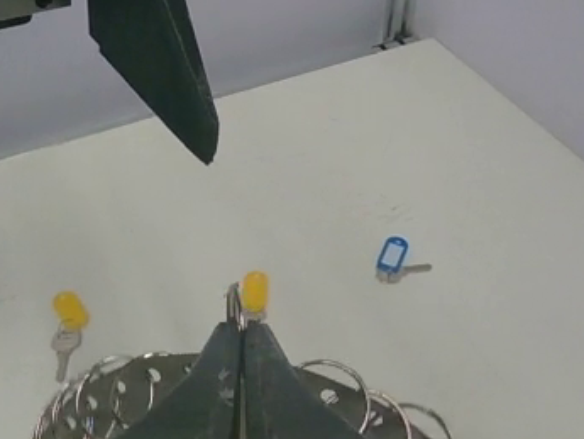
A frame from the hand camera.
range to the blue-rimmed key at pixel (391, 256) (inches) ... 25.1
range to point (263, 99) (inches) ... 32.5
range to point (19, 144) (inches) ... 32.5
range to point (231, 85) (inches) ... 36.1
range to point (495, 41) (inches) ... 32.0
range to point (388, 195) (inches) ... 27.7
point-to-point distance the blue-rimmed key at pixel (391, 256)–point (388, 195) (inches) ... 3.5
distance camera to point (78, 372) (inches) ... 21.5
